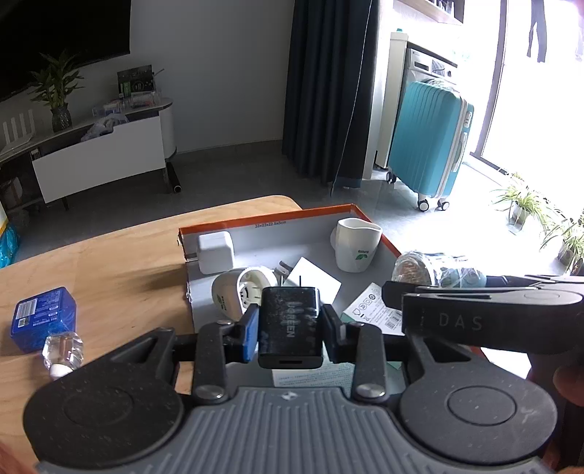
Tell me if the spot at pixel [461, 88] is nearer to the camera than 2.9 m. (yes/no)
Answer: Yes.
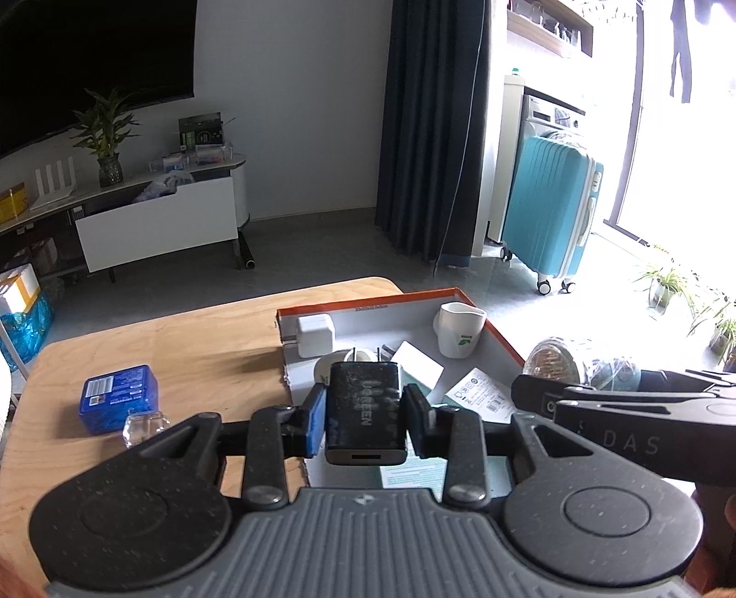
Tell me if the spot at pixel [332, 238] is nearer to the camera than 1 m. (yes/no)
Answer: No.
